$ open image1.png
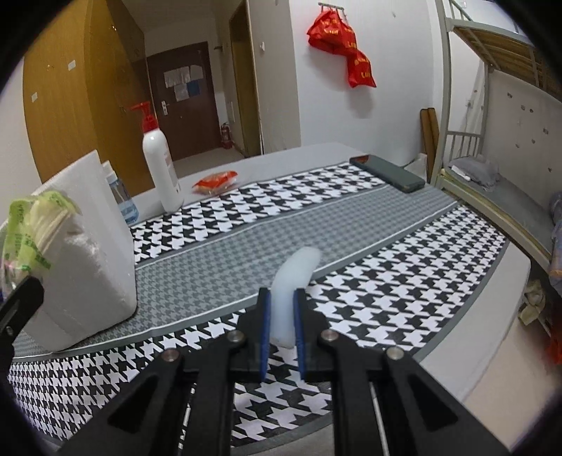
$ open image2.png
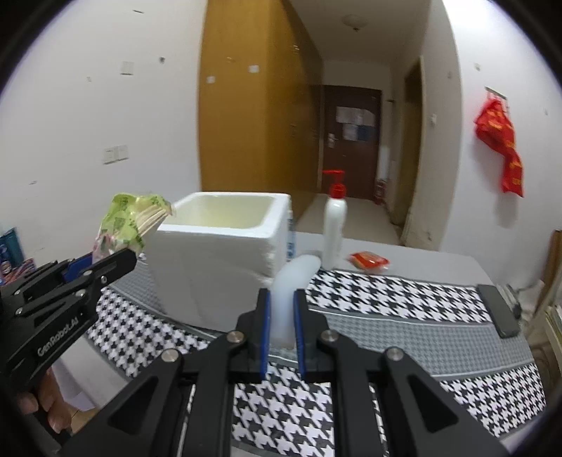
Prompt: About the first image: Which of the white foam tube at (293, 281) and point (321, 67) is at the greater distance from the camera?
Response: I think point (321, 67).

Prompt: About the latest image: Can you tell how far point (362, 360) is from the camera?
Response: That's 6.3 centimetres.

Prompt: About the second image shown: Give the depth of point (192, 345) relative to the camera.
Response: It's about 25.8 centimetres away.

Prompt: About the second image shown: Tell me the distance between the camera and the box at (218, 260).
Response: It's about 22.4 centimetres away.

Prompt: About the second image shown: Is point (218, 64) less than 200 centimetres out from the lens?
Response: Yes.

